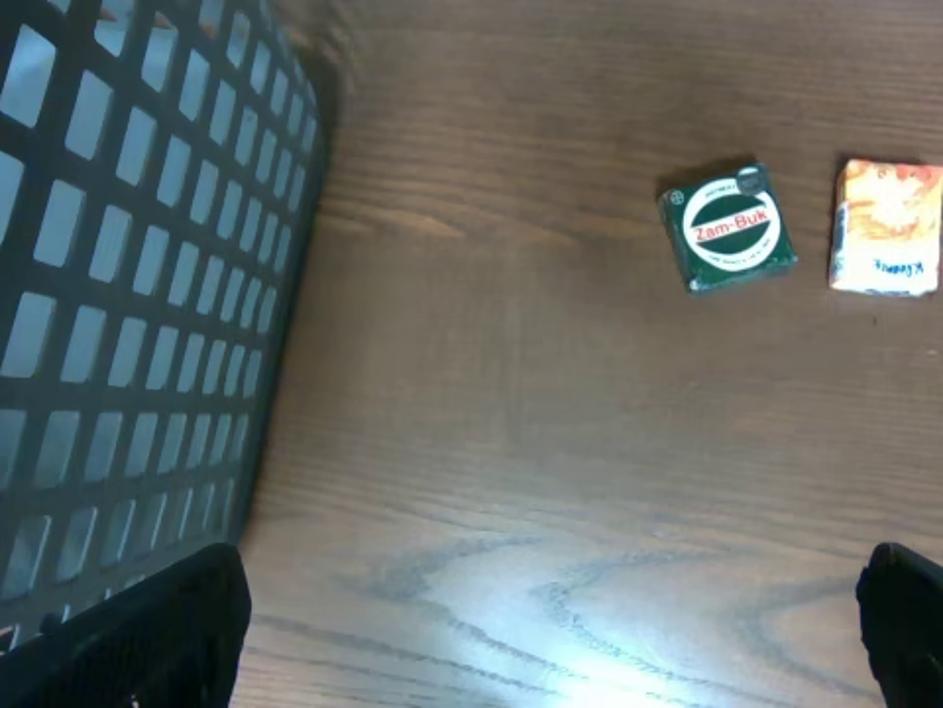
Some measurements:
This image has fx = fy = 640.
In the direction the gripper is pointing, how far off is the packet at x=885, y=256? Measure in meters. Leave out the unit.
0.279

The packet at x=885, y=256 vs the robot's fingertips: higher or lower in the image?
higher

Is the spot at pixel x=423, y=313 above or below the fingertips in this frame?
above

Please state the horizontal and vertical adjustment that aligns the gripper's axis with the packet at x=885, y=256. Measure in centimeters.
right 19.3 / down 3.6

